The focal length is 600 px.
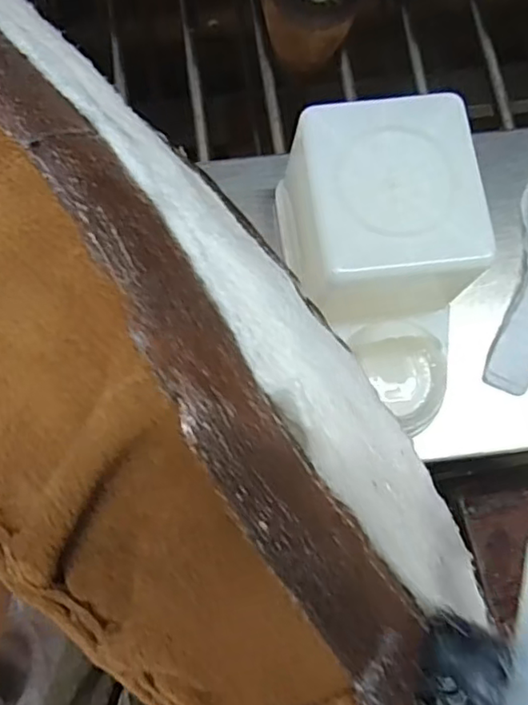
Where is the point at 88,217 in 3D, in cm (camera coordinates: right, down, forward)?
(-2.8, -2.2, 9.5)

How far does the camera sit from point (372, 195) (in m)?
0.339

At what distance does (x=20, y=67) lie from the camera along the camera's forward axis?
0.110 meters

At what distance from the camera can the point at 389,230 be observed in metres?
0.332

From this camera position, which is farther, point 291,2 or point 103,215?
point 291,2

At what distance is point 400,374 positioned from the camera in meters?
0.402

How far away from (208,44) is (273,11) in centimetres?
40.4

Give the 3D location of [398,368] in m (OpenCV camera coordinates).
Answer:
(0.086, 0.010, 0.403)

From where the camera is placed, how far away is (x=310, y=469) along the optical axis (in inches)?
3.76

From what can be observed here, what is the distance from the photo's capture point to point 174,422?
8.1 centimetres

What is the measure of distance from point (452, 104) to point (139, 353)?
13.11 inches

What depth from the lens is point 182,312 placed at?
93 millimetres

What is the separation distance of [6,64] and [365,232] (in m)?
0.247

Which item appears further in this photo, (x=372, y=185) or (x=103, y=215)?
(x=372, y=185)

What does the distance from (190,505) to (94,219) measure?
4.8 centimetres

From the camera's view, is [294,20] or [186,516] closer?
[186,516]

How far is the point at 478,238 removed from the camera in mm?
340

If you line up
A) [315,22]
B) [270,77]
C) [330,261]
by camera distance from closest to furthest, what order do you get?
[330,261] < [315,22] < [270,77]

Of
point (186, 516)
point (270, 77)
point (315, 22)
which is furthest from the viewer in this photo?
point (270, 77)

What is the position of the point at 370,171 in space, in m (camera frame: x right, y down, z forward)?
(0.058, -0.101, 0.343)

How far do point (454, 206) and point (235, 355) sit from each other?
0.280 metres

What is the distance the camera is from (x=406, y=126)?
1.149 feet

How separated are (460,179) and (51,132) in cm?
29.0
